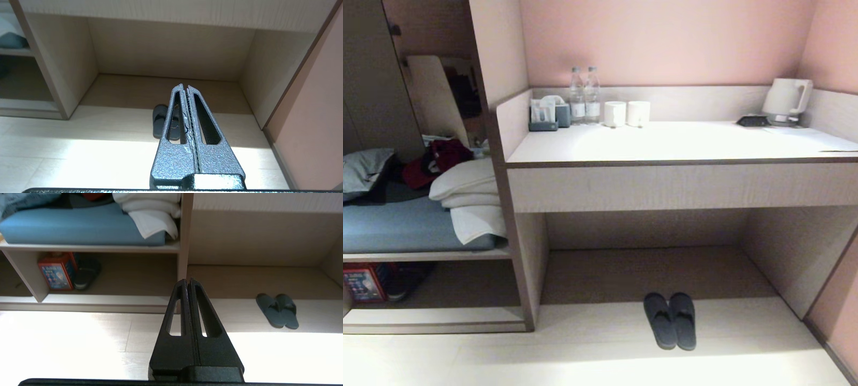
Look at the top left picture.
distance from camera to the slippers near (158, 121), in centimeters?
Depth: 102.4 centimeters.

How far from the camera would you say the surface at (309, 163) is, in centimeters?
Close to 69.9 centimeters.

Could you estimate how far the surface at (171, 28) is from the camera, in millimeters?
The camera is 1165 millimeters from the surface at (171, 28).

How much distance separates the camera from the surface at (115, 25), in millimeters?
Estimated at 1163 millimeters.

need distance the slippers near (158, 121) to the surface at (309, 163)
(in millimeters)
Just about 733 millimeters.

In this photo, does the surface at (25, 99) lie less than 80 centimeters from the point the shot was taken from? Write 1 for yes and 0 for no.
0

